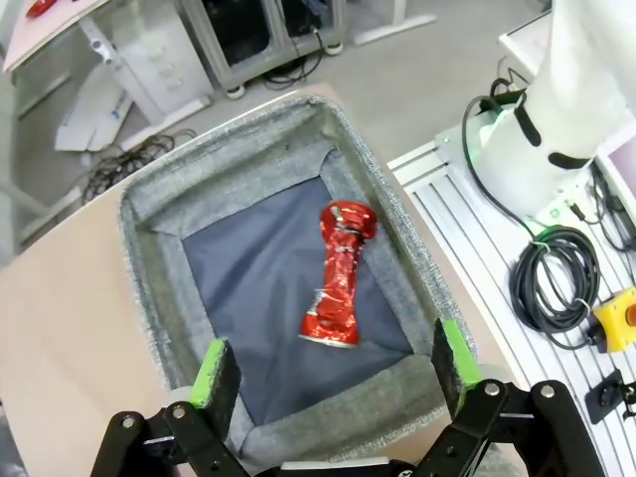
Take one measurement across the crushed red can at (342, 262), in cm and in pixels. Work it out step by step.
Physical size: about 12.7 cm
Endpoints: (328, 343), (353, 202)
Size in the image = sqrt((353 - 328)^2 + (343 - 202)^2) = 143 px
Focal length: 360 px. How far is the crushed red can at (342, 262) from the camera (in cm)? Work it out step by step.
Distance from the camera = focal length * physical size / size in the image = 360 * 12.7 / 143 = 32.0 cm
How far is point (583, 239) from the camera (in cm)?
43.6
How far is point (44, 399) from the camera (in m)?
0.323
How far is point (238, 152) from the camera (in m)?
0.334
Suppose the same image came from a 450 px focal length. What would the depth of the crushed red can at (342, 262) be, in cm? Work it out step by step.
Distance from the camera = focal length * physical size / size in the image = 450 * 12.7 / 143 = 40.0 cm
